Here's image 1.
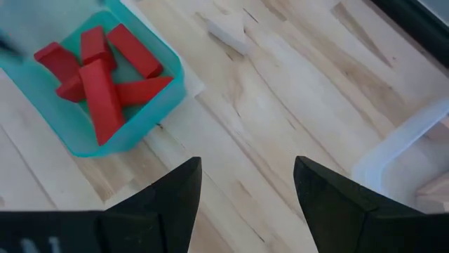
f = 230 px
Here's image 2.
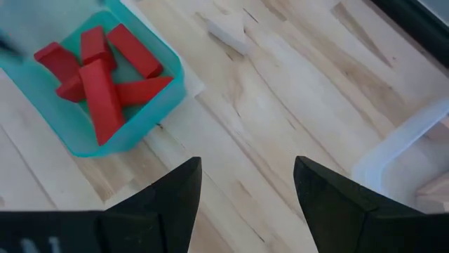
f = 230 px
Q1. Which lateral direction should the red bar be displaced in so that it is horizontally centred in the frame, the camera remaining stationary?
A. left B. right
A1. B. right

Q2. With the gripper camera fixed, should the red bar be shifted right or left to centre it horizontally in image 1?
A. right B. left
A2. A. right

